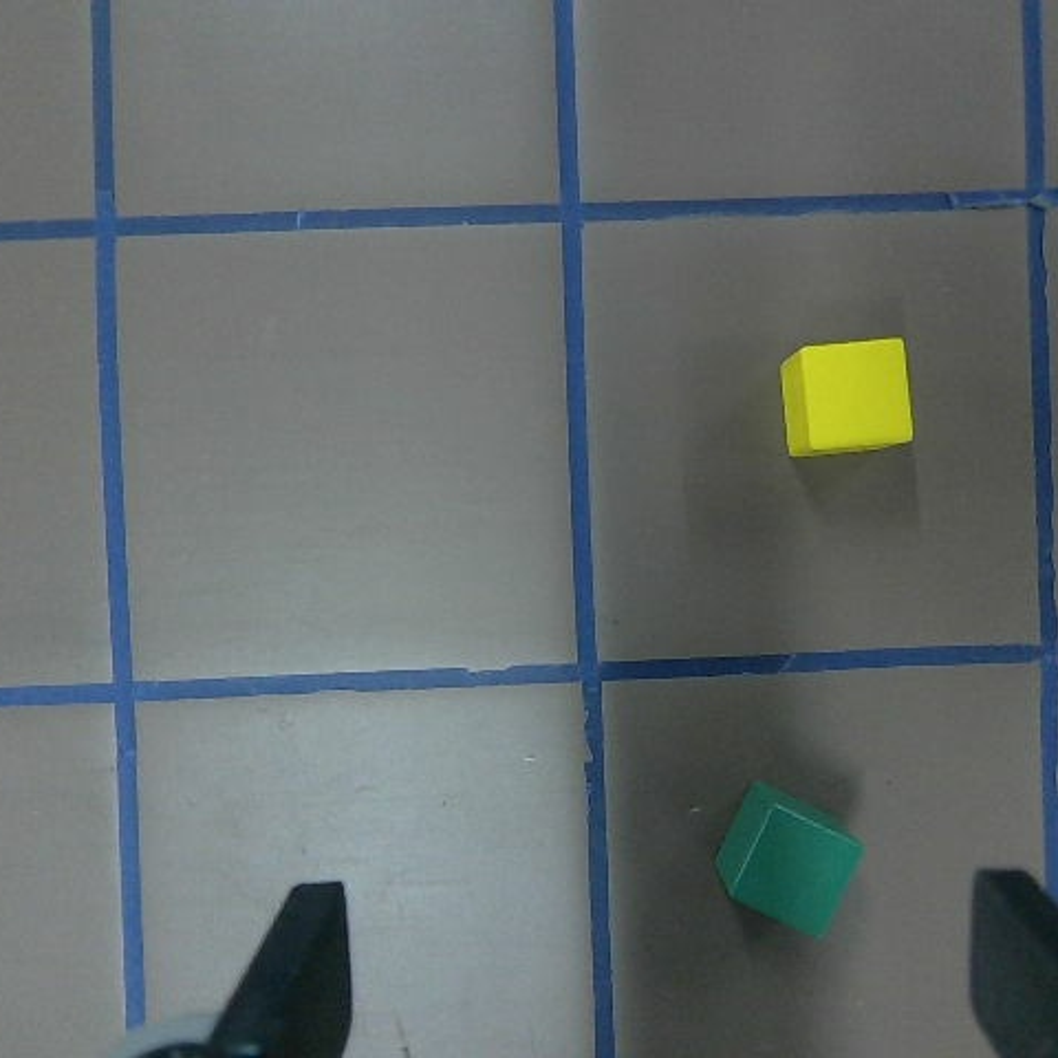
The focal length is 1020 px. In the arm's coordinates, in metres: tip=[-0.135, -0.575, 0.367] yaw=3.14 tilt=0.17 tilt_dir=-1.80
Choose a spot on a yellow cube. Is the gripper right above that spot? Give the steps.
Yellow cube: at (847, 386)
Going straight down, the gripper lands at: (578, 678)
Error right in the picture ≈ 0.128 m
Error up in the picture ≈ 0.139 m
Picture right, in the arm's axes = (cos(yaw), sin(yaw)) = (cos(3.14), sin(3.14)) = (-1.000, 0.002)
Picture up, in the arm's axes = (-sin(yaw), cos(yaw)) = (-0.002, -1.000)
Move = error right × picture right + error up × picture up = 0.128 × (-1.000, 0.002) + 0.139 × (-0.002, -1.000) = (-0.128, -0.139) m
Target = tip + move = (-0.135, -0.575) + (-0.128, -0.139) = (-0.263, -0.714) m
Distance to move = √((-0.128)² + (-0.139)²) = 0.189 m
Lined up (within 0.02 m)? 0.189 ≥ 0.02, so no
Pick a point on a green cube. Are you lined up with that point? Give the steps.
Green cube: at (790, 860)
Going straight down, the gripper lands at: (578, 678)
Error right in the picture ≈ 0.096 m
Error up in the picture ≈ -0.083 m
Picture right, in the arm's axes = (cos(yaw), sin(yaw)) = (cos(3.14), sin(3.14)) = (-1.000, 0.002)
Picture up, in the arm's axes = (-sin(yaw), cos(yaw)) = (-0.002, -1.000)
Move = error right × picture right + error up × picture up = 0.096 × (-1.000, 0.002) + (-0.083) × (-0.002, -1.000) = (-0.096, 0.083) m
Target = tip + move = (-0.135, -0.575) + (-0.096, 0.083) = (-0.231, -0.492) m
Distance to move = √((-0.096)² + 0.083²) = 0.127 m
Lined up (within 0.02 m)? 0.127 ≥ 0.02, so no
